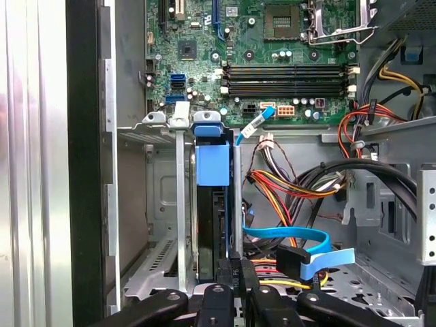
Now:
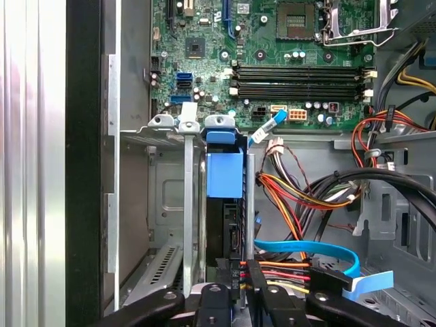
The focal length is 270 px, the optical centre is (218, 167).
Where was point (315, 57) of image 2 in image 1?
[301, 56]
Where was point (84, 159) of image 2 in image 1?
[85, 154]
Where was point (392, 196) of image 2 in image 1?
[376, 185]
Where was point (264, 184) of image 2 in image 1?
[255, 179]
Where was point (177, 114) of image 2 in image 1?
[172, 113]
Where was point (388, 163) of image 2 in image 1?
[371, 154]
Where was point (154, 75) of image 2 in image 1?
[149, 77]
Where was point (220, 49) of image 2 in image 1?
[211, 51]
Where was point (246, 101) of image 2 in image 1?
[236, 99]
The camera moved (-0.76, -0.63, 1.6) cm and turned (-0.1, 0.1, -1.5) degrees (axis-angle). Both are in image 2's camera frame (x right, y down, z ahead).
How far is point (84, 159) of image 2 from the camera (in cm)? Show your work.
Same point in image 1: (85, 154)
Lens distortion: small
With the camera's turn undone = (85, 154) rotated by (0.1, -0.1, 1.5) degrees = (85, 150)
Shift in y = 150 - 159 = -9 px, too small to triangulate
Depth by eye ≈ 14.2 cm
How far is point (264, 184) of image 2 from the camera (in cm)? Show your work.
Same point in image 1: (255, 179)
Lens distortion: small
With the camera's turn undone = (255, 179) rotated by (0.1, -0.1, 1.5) degrees = (254, 179)
Shift in x = 254 - 264 = -10 px
Pixels from centre = 254 - 218 = 36 px
Depth = (focal length · move right - pixels from centre · move ahead) / shift = (270 · (-0.76) - 36 · 1.6) / (-10) = (-205.2 - 57.6) / (-10) = -262.8 / (-10) = 26.3 cm
